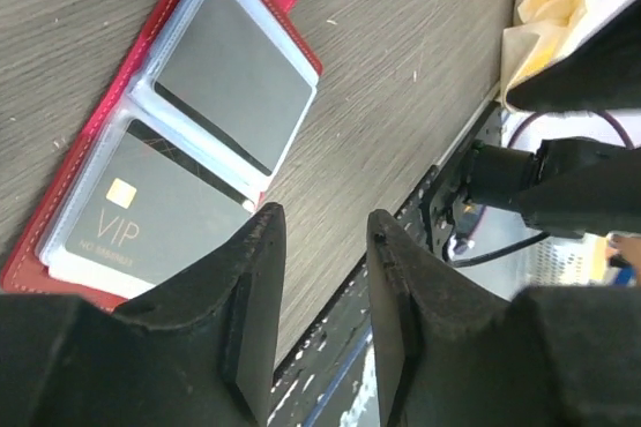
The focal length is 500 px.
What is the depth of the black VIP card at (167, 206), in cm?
19.8
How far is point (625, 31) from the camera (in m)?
0.168
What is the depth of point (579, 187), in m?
0.186
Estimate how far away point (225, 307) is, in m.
0.072
